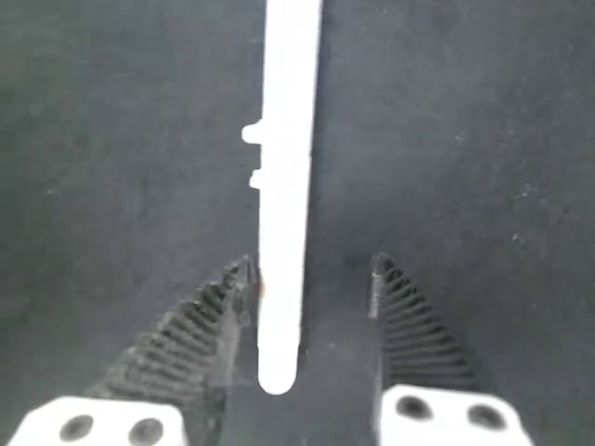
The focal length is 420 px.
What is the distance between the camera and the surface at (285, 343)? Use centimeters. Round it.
13 cm
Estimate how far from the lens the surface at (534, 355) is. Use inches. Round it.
5 in
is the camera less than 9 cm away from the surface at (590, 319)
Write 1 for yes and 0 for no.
0
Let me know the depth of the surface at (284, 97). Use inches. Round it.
4 in
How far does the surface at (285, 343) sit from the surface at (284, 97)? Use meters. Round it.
0.07 m
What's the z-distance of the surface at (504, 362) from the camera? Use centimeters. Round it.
14 cm
